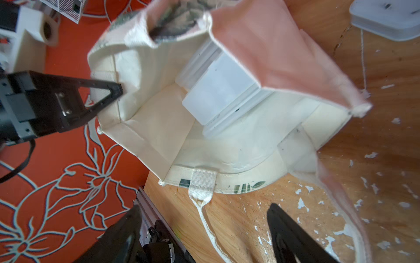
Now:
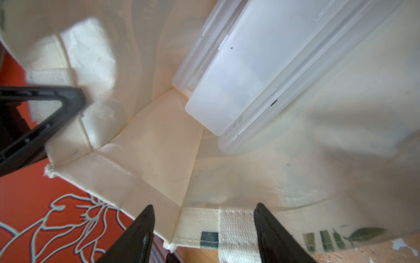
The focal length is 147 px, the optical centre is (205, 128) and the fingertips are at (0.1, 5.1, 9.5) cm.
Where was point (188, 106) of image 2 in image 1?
[184, 101]
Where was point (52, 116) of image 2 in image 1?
[104, 99]
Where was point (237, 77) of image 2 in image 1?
[219, 88]
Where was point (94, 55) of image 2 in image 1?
[130, 66]
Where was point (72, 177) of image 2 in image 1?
[111, 135]
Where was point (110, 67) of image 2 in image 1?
[138, 73]
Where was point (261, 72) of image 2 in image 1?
[233, 88]
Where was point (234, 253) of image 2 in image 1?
[196, 190]
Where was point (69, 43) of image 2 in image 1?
[117, 58]
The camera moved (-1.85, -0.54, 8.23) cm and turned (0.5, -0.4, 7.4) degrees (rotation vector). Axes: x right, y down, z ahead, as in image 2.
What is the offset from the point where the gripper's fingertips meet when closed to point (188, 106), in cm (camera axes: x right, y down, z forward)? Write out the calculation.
In image 1: (184, 101)
Lens distortion: small
Corrected for the turn = (184, 101) rotated by (-0.5, 0.4, -7.4) degrees = (182, 105)
Parallax in x = 182 − 188 = -6 px, too small to triangulate
Depth ≈ 21.4 cm
Right of the camera ≈ -2.5 cm
Down from the camera ≈ -2.9 cm
Offset = (right, down, depth) − fingertips = (-2.5, -2.9, 21.4) − (0.1, 5.1, 9.5) = (-2.6, -8.0, 11.9) cm
Between the fingers? no
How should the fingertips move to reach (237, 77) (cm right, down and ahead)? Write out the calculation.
In image 1: (219, 88)
Lens distortion: small
Corrected for the turn = (219, 88) rotated by (-0.5, 0.4, -7.4) degrees = (215, 88)
Parallax in x = 215 − 237 = -22 px
Pixels from centre = 215 − 205 = 10 px
Depth = (focal length × move right − pixels from centre × move ahead) ÷ parallax = (147 × (-1.85) − 10 × 8.23) ÷ (-22) = (-271.95 − 82.3) ÷ (-22) = -354.25 ÷ (-22) = 16.1 cm
Right of the camera ≈ 3.6 cm
Down from the camera ≈ -5.2 cm
Offset = (right, down, depth) − fingertips = (3.6, -5.2, 16.1) − (0.1, 5.1, 9.5) = (3.5, -10.3, 6.6) cm
Between the fingers? no
